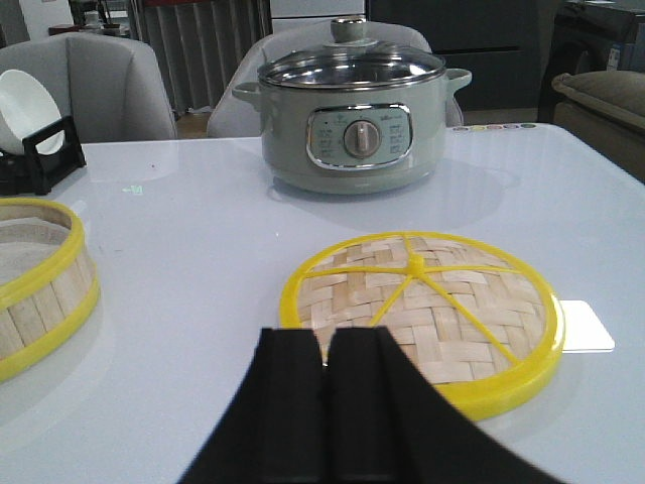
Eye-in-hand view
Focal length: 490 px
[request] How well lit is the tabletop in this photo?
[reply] The tabletop is brightly and fairly evenly lit.
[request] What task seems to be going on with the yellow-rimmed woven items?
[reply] Handling a woven basket and its lid
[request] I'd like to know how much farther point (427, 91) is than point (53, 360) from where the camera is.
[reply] 19.1 centimeters.
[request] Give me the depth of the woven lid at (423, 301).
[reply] 36.3 centimeters.
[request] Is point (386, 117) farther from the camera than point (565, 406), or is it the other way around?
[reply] Point (386, 117).
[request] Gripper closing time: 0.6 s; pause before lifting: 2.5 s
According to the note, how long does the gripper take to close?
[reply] The gripper takes 0.6 s to close.
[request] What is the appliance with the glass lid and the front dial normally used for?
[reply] It is normally used for cooking or heating food.
